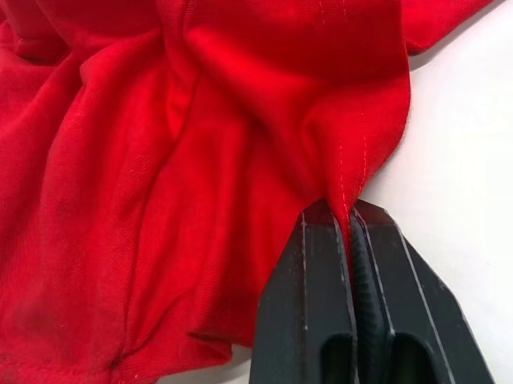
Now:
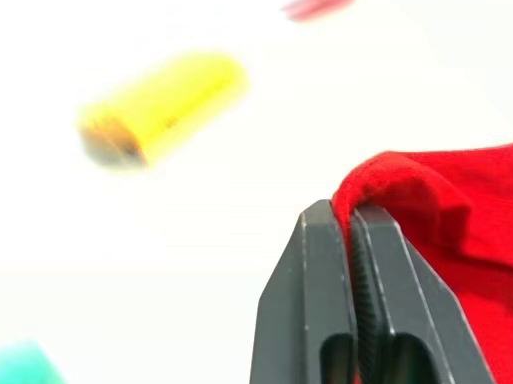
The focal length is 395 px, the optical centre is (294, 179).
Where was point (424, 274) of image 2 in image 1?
on the gripper
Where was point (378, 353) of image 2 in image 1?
on the gripper
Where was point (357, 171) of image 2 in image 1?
moved
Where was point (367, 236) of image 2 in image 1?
on the gripper
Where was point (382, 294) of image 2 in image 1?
on the gripper
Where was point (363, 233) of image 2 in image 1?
on the gripper
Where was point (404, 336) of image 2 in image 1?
on the gripper
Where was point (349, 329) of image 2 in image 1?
on the gripper
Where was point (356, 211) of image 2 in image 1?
on the gripper
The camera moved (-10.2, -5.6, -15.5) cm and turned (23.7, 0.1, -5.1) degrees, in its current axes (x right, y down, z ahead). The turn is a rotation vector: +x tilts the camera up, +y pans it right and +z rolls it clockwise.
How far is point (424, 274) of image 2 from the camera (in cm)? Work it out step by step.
Match in image 1: it moves with the camera, so can't triangulate
Depth ≈ 6.7 cm
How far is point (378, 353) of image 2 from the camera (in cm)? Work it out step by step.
Match in image 1: it moves with the camera, so can't triangulate
Depth ≈ 6.0 cm
